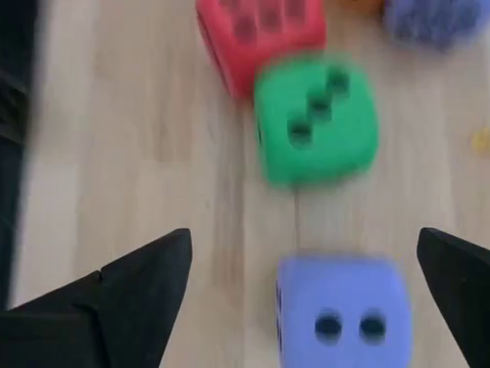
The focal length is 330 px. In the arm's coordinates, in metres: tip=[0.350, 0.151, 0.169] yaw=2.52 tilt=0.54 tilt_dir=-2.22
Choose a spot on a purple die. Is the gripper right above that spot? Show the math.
Purple die: at (432, 24)
Where the gripper would land: (279, 245)
Offset right in the picture ≈ 0.129 m
Offset up in the picture ≈ 0.189 m
Picture right, in the arm's axes = (cos(yaw), sin(yaw)) = (cos(2.52), sin(2.52)) = (-0.813, 0.582)
Picture up, in the arm's axes = (-sin(yaw), cos(yaw)) = (-0.582, -0.813)
Move = offset right · picture right + offset up · picture up = 0.129 · (-0.813, 0.582) + 0.189 · (-0.582, -0.813) = (-0.215, -0.079) m
Goal = tip + move = (0.350, 0.151) + (-0.215, -0.079) = (0.135, 0.072) m
Distance to move = √((-0.215)² + (-0.079)²) = 0.229 m
Lined up (within 0.02 m)? 0.229 ≥ 0.02, so no
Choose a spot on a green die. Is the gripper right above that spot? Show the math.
Green die: at (314, 105)
Where the gripper would land: (279, 245)
Offset right in the picture ≈ 0.019 m
Offset up in the picture ≈ 0.090 m
Picture right, in the arm's axes = (cos(yaw), sin(yaw)) = (cos(2.52), sin(2.52)) = (-0.813, 0.582)
Picture up, in the arm's axes = (-sin(yaw), cos(yaw)) = (-0.582, -0.813)
Move = offset right · picture right + offset up · picture up = 0.019 · (-0.813, 0.582) + 0.090 · (-0.582, -0.813) = (-0.068, -0.062) m
Goal = tip + move = (0.350, 0.151) + (-0.068, -0.062) = (0.282, 0.089) m
Distance to move = √((-0.068)² + (-0.062)²) = 0.092 m
Lined up (within 0.02 m)? 0.092 ≥ 0.02, so no
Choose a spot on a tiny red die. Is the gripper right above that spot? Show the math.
Tiny red die: at (253, 30)
Where the gripper would land: (279, 245)
Offset right in the picture ≈ -0.022 m
Offset up in the picture ≈ 0.142 m
Picture right, in the arm's axes = (cos(yaw), sin(yaw)) = (cos(2.52), sin(2.52)) = (-0.813, 0.582)
Picture up, in the arm's axes = (-sin(yaw), cos(yaw)) = (-0.582, -0.813)
Move = offset right · picture right + offset up · picture up = -0.022 · (-0.813, 0.582) + 0.142 · (-0.582, -0.813) = (-0.065, -0.128) m
Goal = tip + move = (0.350, 0.151) + (-0.065, -0.128) = (0.285, 0.023) m
Distance to move = √((-0.065)² + (-0.128)²) = 0.144 m
Lined up (within 0.02 m)? 0.144 ≥ 0.02, so no
